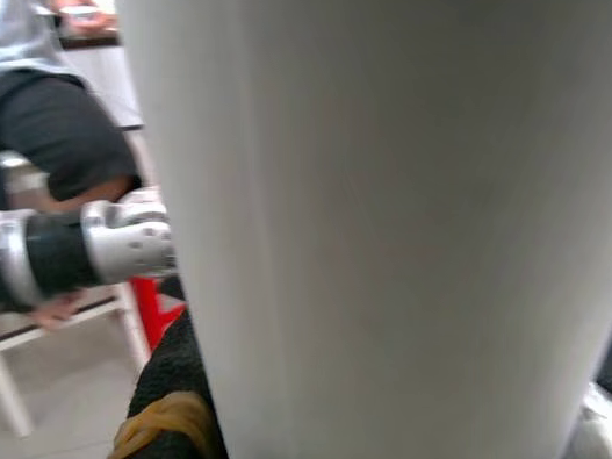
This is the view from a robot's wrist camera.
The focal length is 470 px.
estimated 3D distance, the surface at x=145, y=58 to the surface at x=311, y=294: 31 mm.
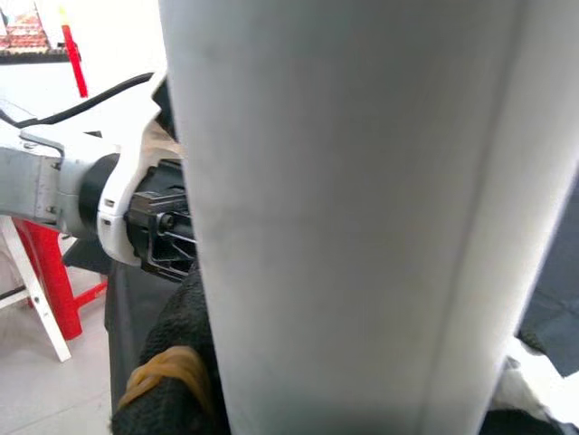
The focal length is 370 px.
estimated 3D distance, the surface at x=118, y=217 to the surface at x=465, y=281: 159 mm.
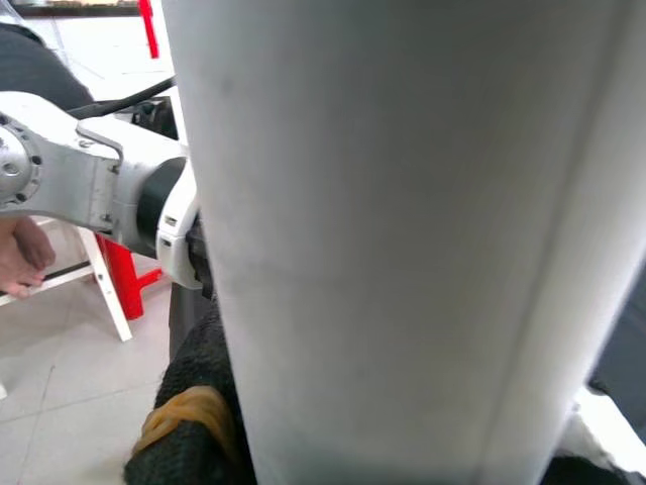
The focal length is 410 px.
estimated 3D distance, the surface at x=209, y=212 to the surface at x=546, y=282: 45 mm.
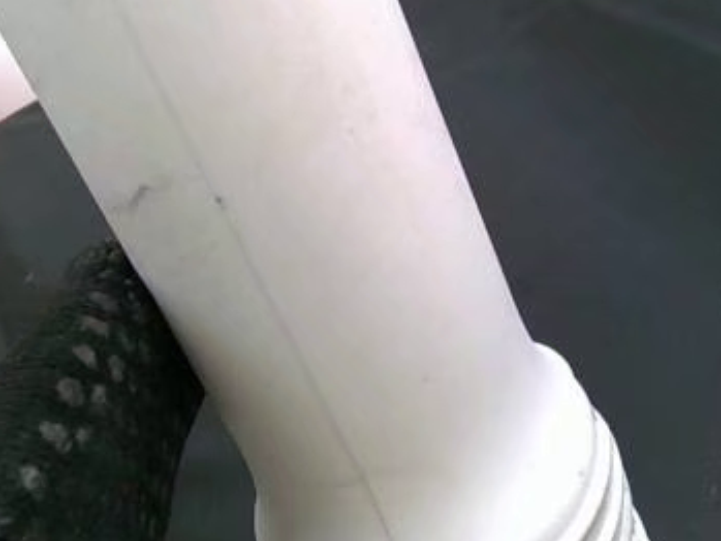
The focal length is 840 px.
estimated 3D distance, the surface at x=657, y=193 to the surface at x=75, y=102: 218 mm.
